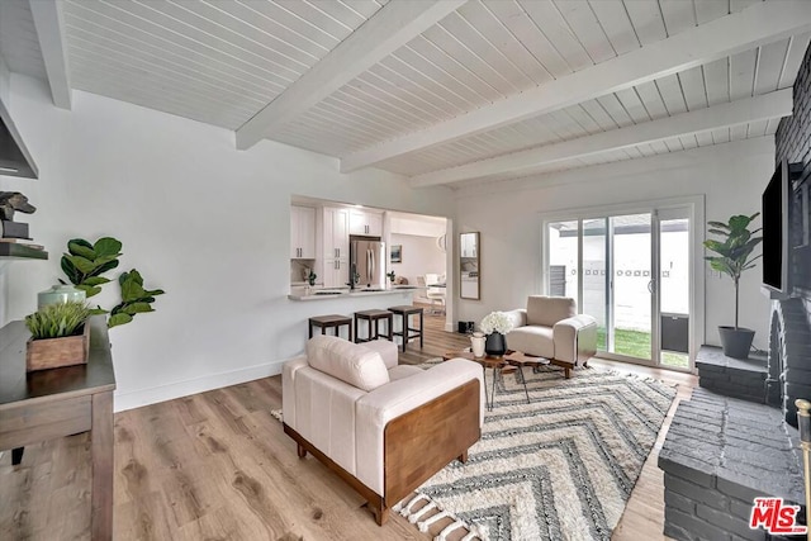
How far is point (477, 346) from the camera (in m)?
2.984
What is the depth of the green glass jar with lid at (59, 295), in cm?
183.1
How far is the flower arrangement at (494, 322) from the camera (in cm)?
300.6
